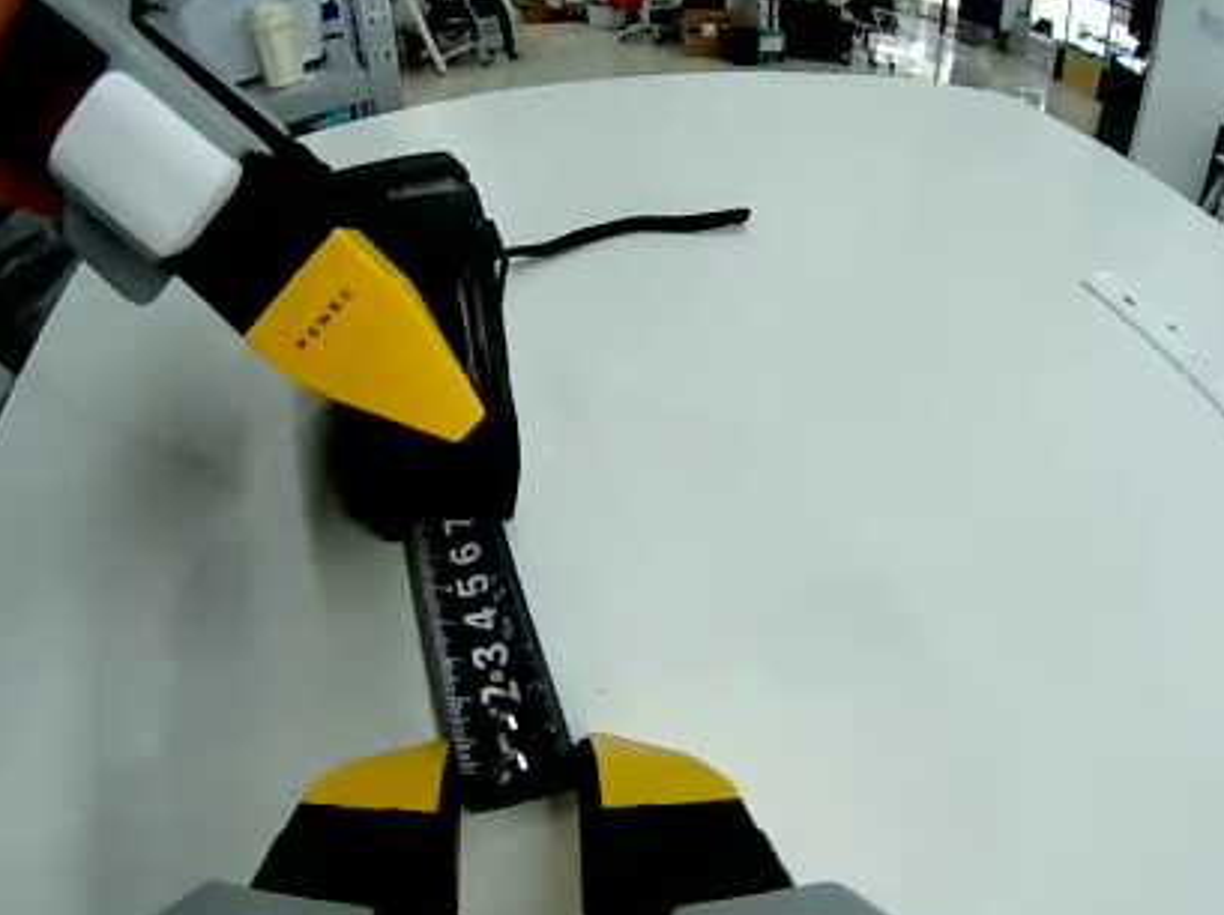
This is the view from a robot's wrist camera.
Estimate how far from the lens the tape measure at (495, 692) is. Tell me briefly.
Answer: From the viewpoint of this photo, the tape measure at (495, 692) is 11.8 cm away.
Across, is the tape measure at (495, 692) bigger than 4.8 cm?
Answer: No
